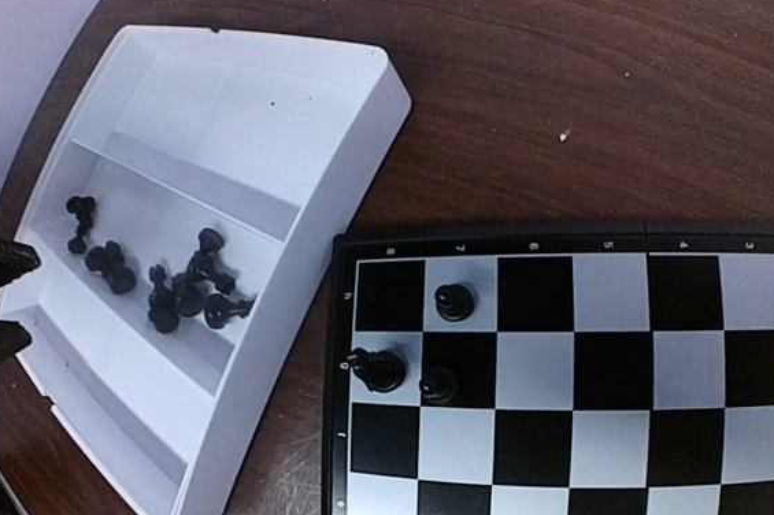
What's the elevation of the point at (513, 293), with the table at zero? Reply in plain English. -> The point at (513, 293) is 16 mm above the table.
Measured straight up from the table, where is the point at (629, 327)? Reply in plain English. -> Relative to the table, the height of the point at (629, 327) is 16 mm.
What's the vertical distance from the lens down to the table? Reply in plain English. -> The camera is 206 mm above the table.
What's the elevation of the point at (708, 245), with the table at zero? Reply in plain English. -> Relative to the table, the height of the point at (708, 245) is 16 mm.
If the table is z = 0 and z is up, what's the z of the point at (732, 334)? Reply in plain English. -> Relative to the table, the height of the point at (732, 334) is 17 mm.
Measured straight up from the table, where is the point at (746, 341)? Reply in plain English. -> Measured up from the table, the point at (746, 341) is at 17 mm.
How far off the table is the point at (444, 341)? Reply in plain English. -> The point at (444, 341) is 17 mm above the table.
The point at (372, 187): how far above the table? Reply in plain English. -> Measured up from the table, the point at (372, 187) is at 0 mm.
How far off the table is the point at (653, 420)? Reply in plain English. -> Relative to the table, the height of the point at (653, 420) is 17 mm.
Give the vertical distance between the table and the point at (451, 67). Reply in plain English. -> Measured up from the table, the point at (451, 67) is at 0 mm.
